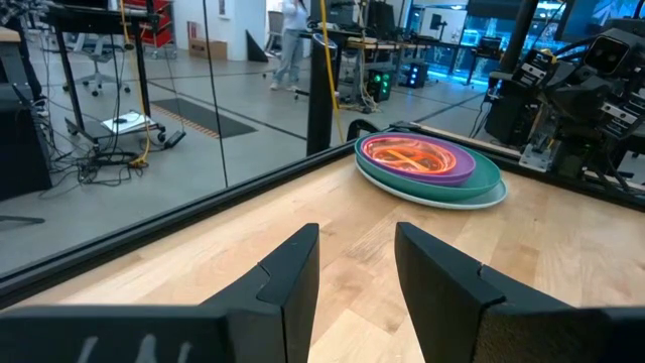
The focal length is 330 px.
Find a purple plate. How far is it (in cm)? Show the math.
Pixel: (458, 175)
Opposite edges: (360, 143), (473, 171)
Size in the image = sqrt((473 - 360)^2 + (171 - 143)^2) = 116 px
Physical size ≈ 19.2 cm
Depth = focal length * physical size / size in the image = 330 * 19.2 / 116 = 54.6 cm
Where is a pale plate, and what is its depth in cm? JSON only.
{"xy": [491, 198], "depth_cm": 50.9}
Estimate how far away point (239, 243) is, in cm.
37.2
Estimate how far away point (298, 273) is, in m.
0.070
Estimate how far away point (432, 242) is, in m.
0.087
